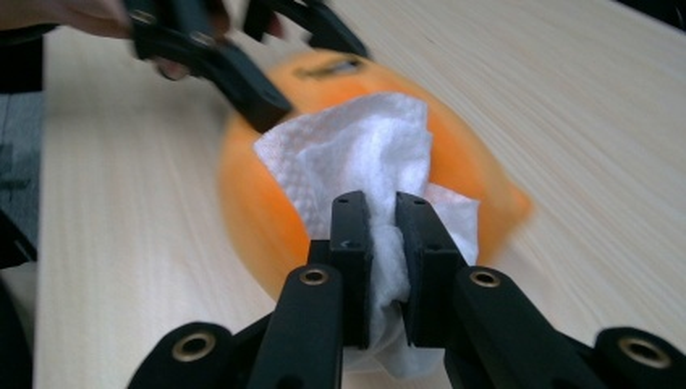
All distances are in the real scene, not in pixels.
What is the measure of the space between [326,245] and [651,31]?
472 millimetres

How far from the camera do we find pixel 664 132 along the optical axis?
271 millimetres

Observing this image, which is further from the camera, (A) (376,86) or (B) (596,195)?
(B) (596,195)

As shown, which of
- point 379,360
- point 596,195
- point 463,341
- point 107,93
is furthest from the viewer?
point 107,93

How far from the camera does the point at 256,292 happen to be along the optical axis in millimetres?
186

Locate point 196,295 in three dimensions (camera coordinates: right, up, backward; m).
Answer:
(-0.077, -0.053, -0.185)

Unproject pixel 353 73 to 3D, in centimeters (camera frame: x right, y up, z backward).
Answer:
(0.5, 5.6, -16.2)

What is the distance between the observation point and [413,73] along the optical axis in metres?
0.31

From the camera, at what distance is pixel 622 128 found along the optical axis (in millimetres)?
273

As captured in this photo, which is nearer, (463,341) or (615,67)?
(463,341)

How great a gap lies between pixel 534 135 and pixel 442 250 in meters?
0.24

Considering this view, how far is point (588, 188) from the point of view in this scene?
234mm

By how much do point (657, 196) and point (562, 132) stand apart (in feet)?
0.24

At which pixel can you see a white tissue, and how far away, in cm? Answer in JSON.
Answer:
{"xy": [364, 154], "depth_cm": 11.9}

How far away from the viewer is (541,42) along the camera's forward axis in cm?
35.1

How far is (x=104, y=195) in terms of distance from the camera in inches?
8.87

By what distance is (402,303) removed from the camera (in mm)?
85

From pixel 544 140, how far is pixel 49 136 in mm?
369
